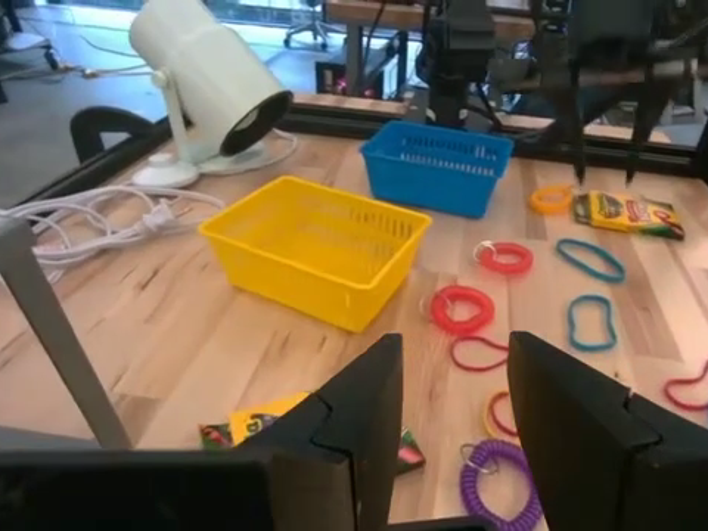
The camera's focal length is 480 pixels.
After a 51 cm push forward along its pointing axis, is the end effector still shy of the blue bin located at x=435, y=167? No
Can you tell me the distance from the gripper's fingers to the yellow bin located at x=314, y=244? Approx. 35.9 cm
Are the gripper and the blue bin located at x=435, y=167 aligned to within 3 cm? Yes
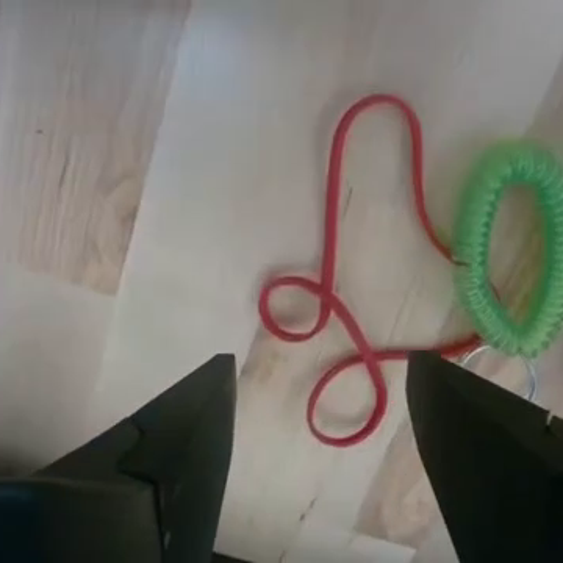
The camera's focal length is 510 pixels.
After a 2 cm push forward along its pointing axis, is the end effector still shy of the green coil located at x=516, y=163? Yes
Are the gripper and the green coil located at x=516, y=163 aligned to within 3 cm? No
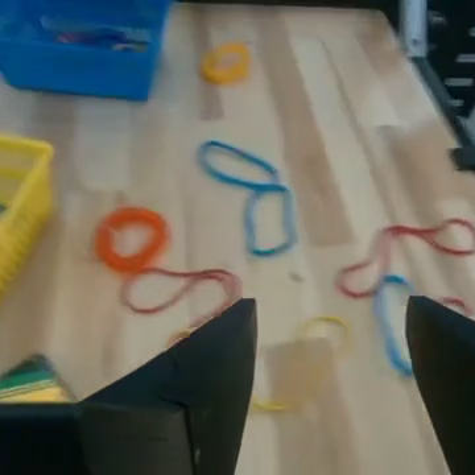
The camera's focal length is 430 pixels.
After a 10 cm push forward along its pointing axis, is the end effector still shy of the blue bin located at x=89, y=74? Yes
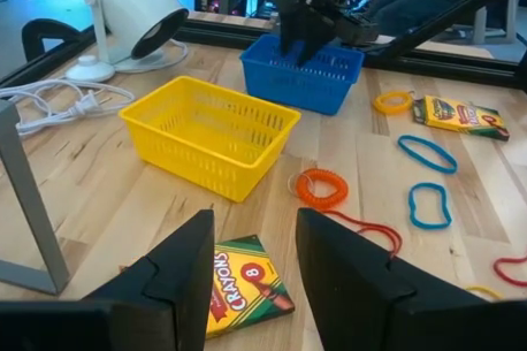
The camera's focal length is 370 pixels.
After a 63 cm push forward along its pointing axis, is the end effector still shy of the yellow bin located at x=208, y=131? No
